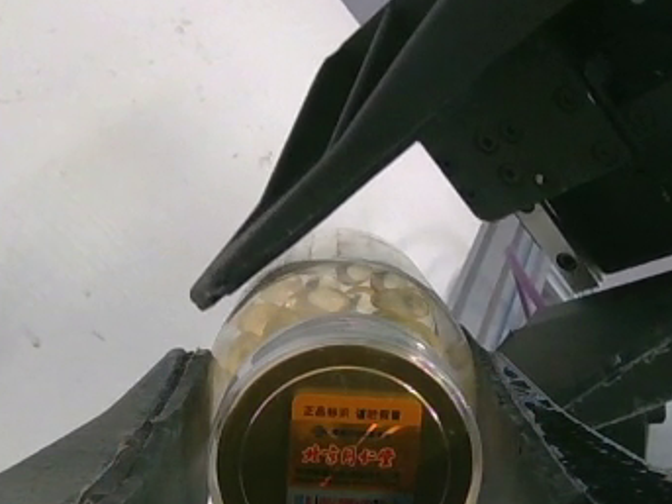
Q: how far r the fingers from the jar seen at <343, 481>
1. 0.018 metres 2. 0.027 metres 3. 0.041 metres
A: 3.
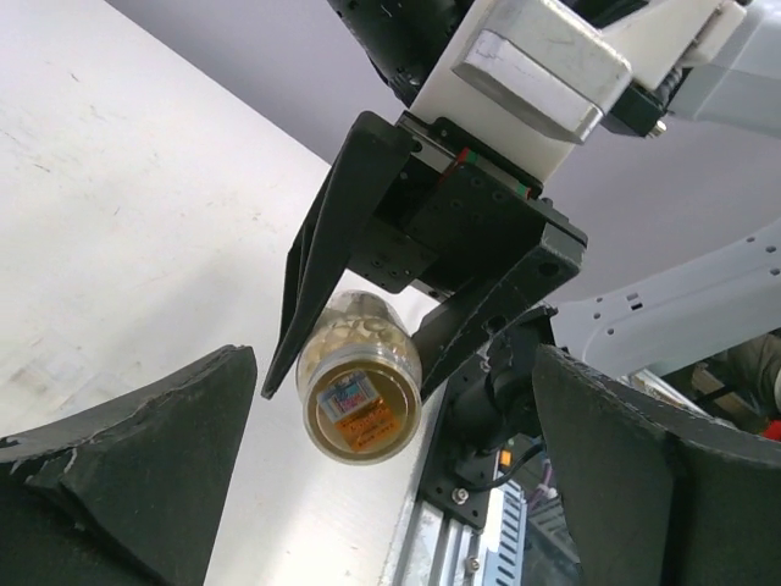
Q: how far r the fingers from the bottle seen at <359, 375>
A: 0.015 metres.
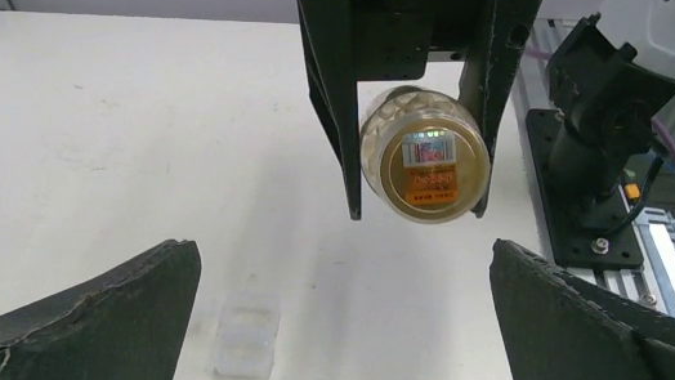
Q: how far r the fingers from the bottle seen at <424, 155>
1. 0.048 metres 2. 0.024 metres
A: 1.
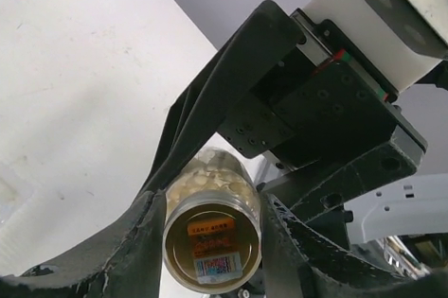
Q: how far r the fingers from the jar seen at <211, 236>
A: 0.015 metres.
